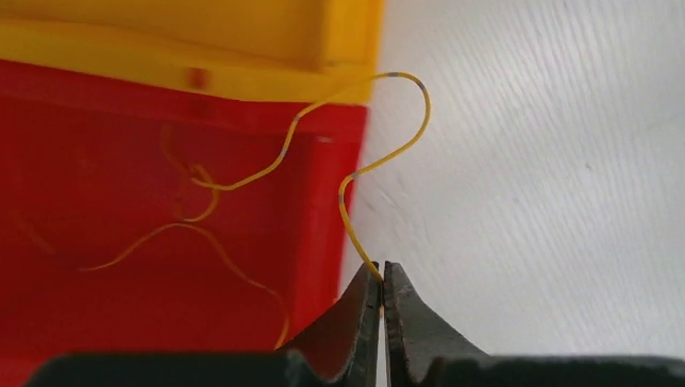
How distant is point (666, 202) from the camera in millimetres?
234

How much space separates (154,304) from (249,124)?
12.7cm

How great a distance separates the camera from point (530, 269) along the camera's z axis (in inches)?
9.93

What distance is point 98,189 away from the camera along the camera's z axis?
25.1 centimetres

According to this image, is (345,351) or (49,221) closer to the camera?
(345,351)

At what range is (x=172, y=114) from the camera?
0.16 m

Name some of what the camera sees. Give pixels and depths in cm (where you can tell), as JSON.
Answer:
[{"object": "yellow cable", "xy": [428, 107]}, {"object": "red bin", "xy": [61, 211], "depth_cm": 25.5}]

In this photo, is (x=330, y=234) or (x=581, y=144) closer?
(x=330, y=234)

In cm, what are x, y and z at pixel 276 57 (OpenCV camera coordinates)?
(-3.0, -6.3, 22.1)

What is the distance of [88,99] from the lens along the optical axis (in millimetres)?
162

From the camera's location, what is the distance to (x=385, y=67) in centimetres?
22.7

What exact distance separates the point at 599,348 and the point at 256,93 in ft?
0.82

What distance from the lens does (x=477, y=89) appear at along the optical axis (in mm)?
226

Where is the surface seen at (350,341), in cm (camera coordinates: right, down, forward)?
(0.2, 2.7, 8.2)

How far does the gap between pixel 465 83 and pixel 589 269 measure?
0.13 meters

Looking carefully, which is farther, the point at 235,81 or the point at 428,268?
the point at 428,268

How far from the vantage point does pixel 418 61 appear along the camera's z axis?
224 millimetres

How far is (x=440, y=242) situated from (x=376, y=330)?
0.558 feet
